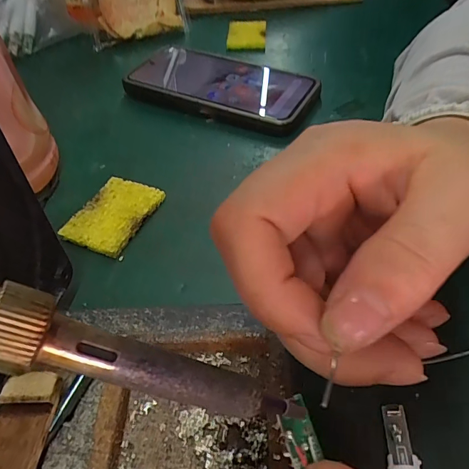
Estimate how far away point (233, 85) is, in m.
0.329
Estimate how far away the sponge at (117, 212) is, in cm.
25.2
